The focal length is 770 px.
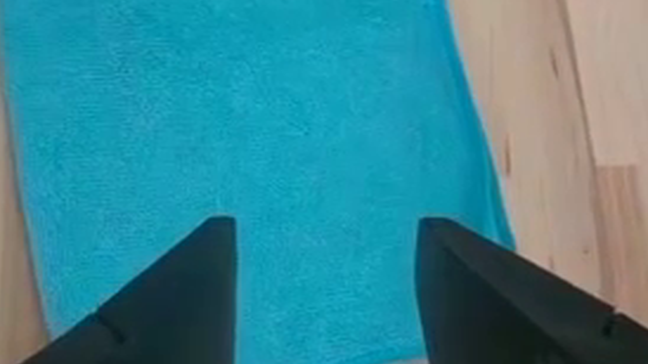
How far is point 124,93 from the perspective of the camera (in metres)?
0.299

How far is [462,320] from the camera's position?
0.297 feet

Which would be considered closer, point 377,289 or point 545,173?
point 377,289

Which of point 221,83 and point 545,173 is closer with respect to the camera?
point 221,83

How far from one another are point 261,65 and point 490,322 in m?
0.250

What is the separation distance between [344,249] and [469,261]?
0.747 feet

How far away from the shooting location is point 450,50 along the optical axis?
35.2 centimetres

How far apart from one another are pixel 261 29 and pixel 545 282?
25.5 centimetres

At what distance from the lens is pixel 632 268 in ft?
1.197

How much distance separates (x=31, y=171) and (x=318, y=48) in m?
0.130

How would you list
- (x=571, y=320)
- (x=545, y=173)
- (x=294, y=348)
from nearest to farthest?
(x=571, y=320), (x=294, y=348), (x=545, y=173)

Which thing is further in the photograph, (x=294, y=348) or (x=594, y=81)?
(x=594, y=81)

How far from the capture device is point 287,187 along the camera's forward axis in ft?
1.030

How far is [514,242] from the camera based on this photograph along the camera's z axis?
34.6 cm

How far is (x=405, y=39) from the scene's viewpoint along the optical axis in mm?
347

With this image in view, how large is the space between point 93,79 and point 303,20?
95 mm

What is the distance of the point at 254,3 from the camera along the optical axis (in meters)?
0.325

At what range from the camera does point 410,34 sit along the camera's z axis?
13.71 inches

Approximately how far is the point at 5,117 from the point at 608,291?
269 mm

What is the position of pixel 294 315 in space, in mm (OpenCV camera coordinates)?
(-12, 52, 305)

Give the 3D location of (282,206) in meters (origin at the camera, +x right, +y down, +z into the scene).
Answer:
(-0.017, 0.010, 0.312)

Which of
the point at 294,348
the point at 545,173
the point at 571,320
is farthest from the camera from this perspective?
the point at 545,173

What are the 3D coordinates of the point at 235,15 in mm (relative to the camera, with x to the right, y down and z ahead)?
(-38, -71, 321)
